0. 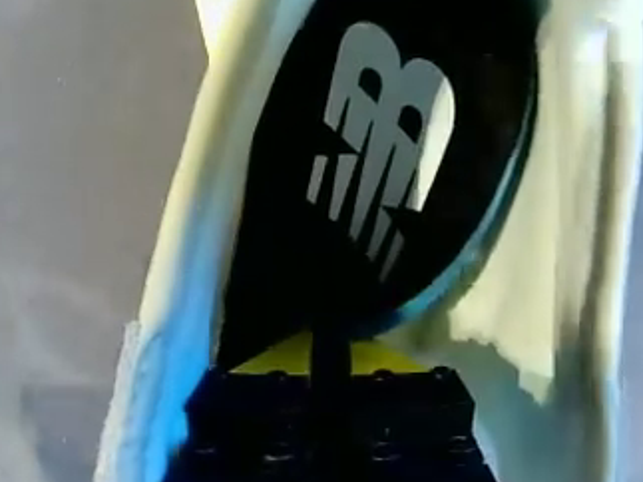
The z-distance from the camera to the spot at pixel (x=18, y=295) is 149 millimetres.
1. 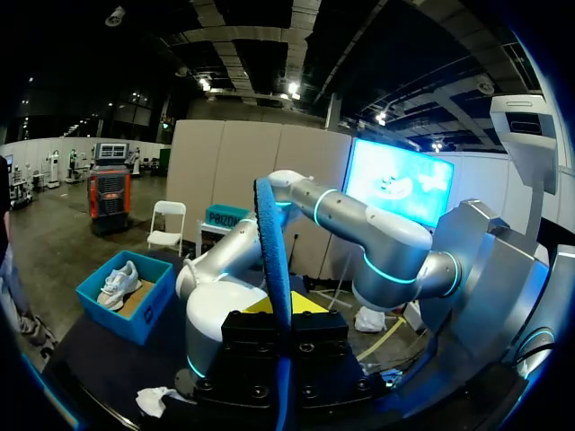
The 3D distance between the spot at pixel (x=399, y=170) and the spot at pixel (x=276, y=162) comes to 1352 millimetres.
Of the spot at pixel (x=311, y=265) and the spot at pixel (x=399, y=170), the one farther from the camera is the spot at pixel (x=311, y=265).
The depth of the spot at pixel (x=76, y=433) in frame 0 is 159 millimetres.
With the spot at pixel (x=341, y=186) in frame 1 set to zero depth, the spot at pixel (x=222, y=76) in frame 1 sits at 2498 millimetres.
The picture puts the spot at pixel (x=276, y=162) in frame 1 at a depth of 2143 millimetres.
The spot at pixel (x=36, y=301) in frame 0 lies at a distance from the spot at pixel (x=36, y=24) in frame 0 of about 118 millimetres.
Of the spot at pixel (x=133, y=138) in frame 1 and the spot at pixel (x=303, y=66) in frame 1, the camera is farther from the spot at pixel (x=133, y=138) in frame 1.
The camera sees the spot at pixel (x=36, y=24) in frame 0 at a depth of 131 millimetres.
